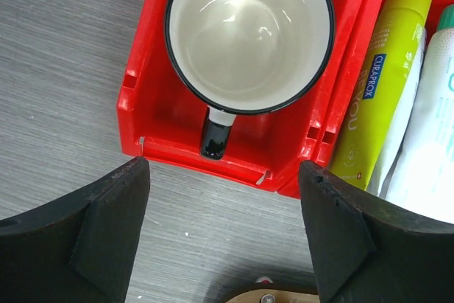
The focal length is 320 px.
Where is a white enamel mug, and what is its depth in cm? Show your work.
Position in the image: (251, 26)
Endpoints: (174, 66), (332, 14)
Size in the image = sqrt((332 - 174)**2 + (66 - 14)**2) = 166 px
True size ~ 8.4 cm
Depth = focal length * true size / size in the image = 320 * 8.4 / 166 = 16.2 cm
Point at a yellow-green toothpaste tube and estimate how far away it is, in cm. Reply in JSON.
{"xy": [380, 89], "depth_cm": 18.8}
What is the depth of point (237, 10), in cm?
16.0
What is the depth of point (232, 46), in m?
0.163
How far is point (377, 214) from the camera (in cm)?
8.1
